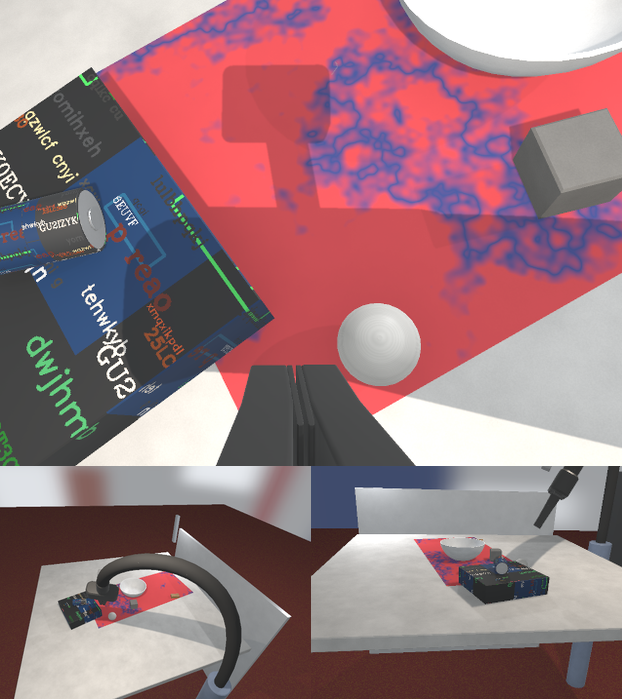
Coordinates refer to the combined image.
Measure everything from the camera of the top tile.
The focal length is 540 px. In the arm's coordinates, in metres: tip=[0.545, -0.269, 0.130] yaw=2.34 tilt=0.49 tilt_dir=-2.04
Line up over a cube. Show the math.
Cube: at (574, 163)
Going straight down, the gripper lands at: (324, 415)
Gap right in the image ≈ 0.128 m
Gap up in the image ≈ 0.113 m
Image right, in the arm's axes = (cos(yaw), sin(yaw)) = (cos(2.34), sin(2.34)) = (-0.696, 0.718)
Image up, in the arm's axes = (-sin(yaw), cos(yaw)) = (-0.718, -0.696)
Move = gap right × image right + gap up × image up = 0.128 × (-0.696, 0.718) + 0.113 × (-0.718, -0.696) = (-0.170, 0.013) m
Goal = tip + move = (0.545, -0.269) + (-0.170, 0.013) = (0.375, -0.256) m
Distance to move = √((-0.170)² + 0.013²) = 0.170 m
Lined up already (within 0.02 m)? 0.170 ≥ 0.02, so no
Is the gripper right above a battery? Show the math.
Battery: at (32, 233)
Going straight down, the gripper lands at: (324, 415)
Gap right in the image ≈ -0.128 m
Gap up in the image ≈ 0.081 m
Image right, in the arm's axes = (cos(yaw), sin(yaw)) = (cos(2.34), sin(2.34)) = (-0.696, 0.718)
Image up, in the arm's axes = (-sin(yaw), cos(yaw)) = (-0.718, -0.696)
Move = gap right × image right + gap up × image up = -0.128 × (-0.696, 0.718) + 0.081 × (-0.718, -0.696) = (0.031, -0.148) m
Goal = tip + move = (0.545, -0.269) + (0.031, -0.148) = (0.576, -0.417) m
Distance to move = √(0.031² + (-0.148)²) = 0.151 m
Lined up (within 0.02 m)? 0.151 ≥ 0.02, so no
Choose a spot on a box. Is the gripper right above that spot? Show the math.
Box: at (73, 319)
Going straight down, the gripper lands at: (324, 415)
Gap right in the image ≈ -0.119 m
Gap up in the image ≈ 0.045 m
Image right, in the arm's axes = (cos(yaw), sin(yaw)) = (cos(2.34), sin(2.34)) = (-0.696, 0.718)
Image up, in the arm's axes = (-sin(yaw), cos(yaw)) = (-0.718, -0.696)
Move = gap right × image right + gap up × image up = -0.119 × (-0.696, 0.718) + 0.045 × (-0.718, -0.696) = (0.051, -0.117) m
Goal = tip + move = (0.545, -0.269) + (0.051, -0.117) = (0.596, -0.386) m
Distance to move = √(0.051² + (-0.117)²) = 0.128 m
Lined up (within 0.02 m)? 0.128 ≥ 0.02, so no
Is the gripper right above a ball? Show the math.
Ball: at (379, 344)
Going straight down, the gripper lands at: (324, 415)
Gap right in the image ≈ 0.029 m
Gap up in the image ≈ 0.029 m
Image right, in the arm's axes = (cos(yaw), sin(yaw)) = (cos(2.34), sin(2.34)) = (-0.696, 0.718)
Image up, in the arm's axes = (-sin(yaw), cos(yaw)) = (-0.718, -0.696)
Move = gap right × image right + gap up × image up = 0.029 × (-0.696, 0.718) + 0.029 × (-0.718, -0.696) = (-0.041, 0.001) m
Goal = tip + move = (0.545, -0.269) + (-0.041, 0.001) = (0.504, -0.268) m
Distance to move = √((-0.041)² + 0.001²) = 0.041 m
Lined up (within 0.02 m)? 0.041 ≥ 0.02, so no
